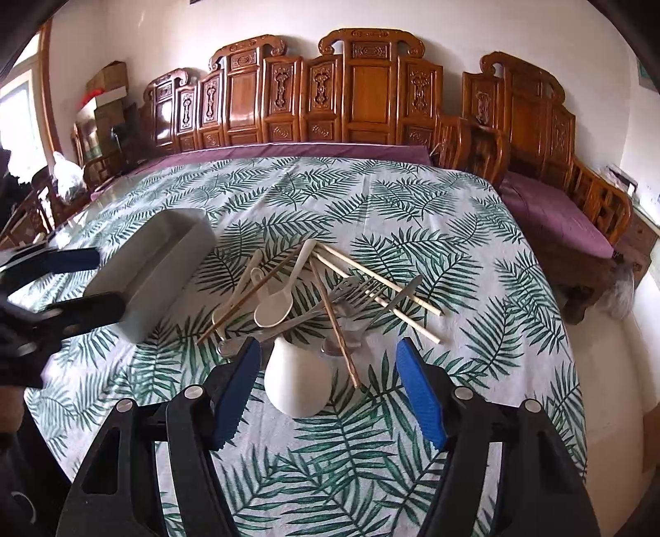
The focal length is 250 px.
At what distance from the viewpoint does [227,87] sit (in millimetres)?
1083

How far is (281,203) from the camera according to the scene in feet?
1.419

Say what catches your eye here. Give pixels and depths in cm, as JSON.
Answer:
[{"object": "white ladle", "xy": [297, 381], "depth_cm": 18.6}]

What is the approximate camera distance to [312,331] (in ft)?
0.807

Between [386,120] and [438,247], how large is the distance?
99.5 cm

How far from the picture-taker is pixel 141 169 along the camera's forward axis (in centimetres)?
121.1

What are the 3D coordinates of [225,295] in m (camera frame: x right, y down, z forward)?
(-0.122, 0.020, 0.282)

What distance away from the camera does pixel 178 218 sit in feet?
1.158

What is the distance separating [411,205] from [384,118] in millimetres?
879

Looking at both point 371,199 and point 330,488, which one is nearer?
point 330,488

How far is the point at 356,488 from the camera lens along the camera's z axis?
5.49 inches

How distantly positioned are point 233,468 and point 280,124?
55.33 inches

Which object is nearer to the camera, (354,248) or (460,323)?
(460,323)

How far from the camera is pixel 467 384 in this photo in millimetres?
193

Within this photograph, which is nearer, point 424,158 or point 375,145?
point 424,158

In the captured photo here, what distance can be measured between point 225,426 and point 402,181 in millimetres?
534

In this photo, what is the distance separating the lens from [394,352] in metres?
0.225

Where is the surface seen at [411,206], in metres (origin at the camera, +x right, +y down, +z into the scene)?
(0.145, -0.127, 0.417)
